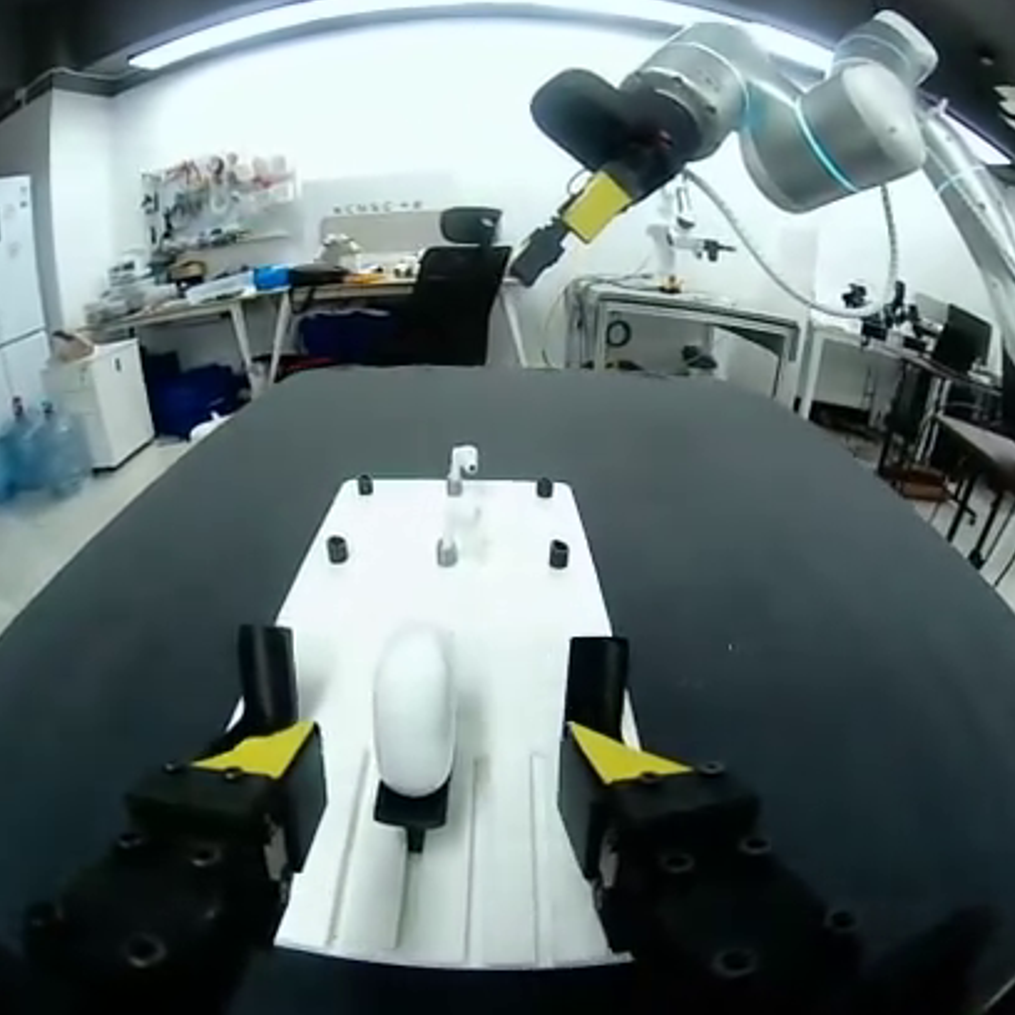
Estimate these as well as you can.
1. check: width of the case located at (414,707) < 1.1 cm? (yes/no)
no
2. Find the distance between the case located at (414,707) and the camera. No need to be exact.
I'd estimate 14 cm.
